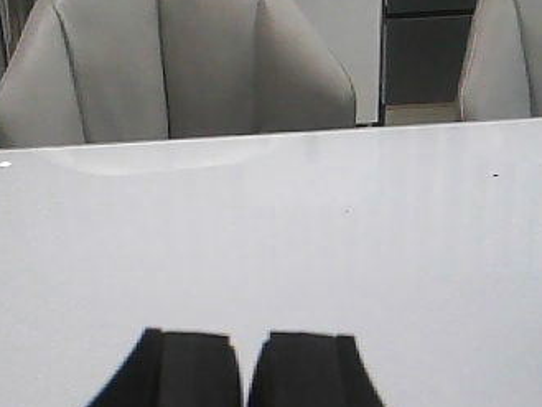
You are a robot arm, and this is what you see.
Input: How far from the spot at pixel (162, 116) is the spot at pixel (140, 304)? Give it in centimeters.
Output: Somewhere around 66.8 cm.
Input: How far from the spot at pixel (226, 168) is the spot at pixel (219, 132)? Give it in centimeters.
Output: Somewhere around 37.3 cm.
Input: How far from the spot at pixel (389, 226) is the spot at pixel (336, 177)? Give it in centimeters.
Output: Somewhere around 13.0 cm.
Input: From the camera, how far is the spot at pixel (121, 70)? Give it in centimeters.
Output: Depth: 114.9 cm.
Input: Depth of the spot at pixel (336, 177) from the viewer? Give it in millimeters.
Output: Approximately 777 mm.
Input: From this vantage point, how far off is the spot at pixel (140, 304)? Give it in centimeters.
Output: 55.0 cm or so.
